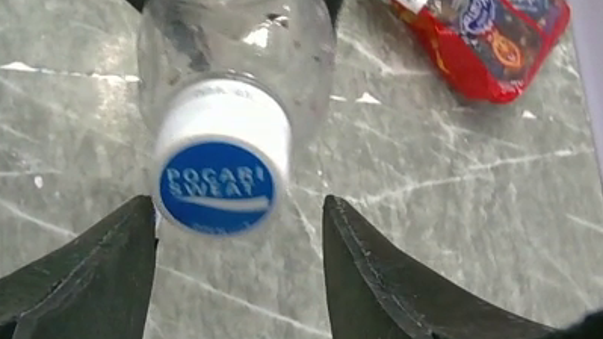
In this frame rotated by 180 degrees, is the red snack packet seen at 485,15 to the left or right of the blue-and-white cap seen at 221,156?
Left
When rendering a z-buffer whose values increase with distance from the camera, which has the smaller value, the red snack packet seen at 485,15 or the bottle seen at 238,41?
The bottle
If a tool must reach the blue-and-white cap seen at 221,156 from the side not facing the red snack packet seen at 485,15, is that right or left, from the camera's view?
Left
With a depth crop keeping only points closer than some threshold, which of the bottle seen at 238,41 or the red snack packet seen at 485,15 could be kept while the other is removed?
The bottle
